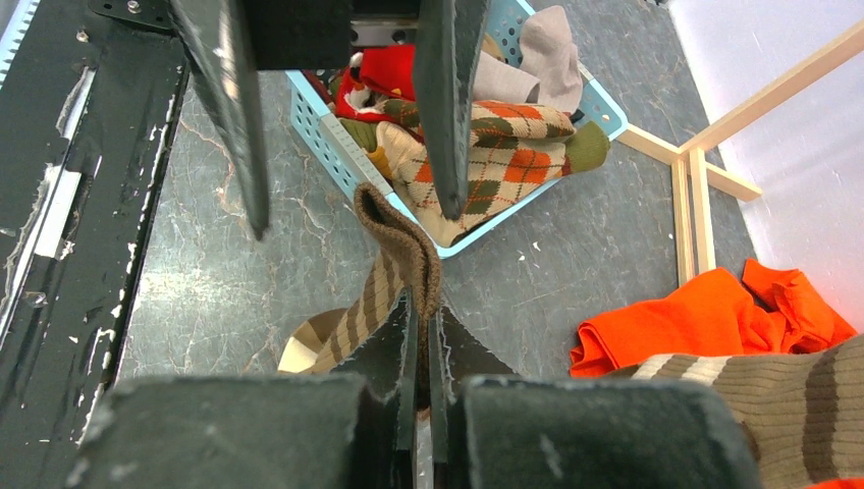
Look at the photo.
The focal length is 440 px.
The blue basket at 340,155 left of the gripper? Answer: Yes.
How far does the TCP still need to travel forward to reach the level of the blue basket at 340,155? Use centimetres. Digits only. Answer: 18.9
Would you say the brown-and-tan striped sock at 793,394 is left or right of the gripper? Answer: right
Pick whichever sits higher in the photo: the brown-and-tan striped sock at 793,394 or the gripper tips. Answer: The gripper tips.
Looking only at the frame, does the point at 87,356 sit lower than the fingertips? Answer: Yes.
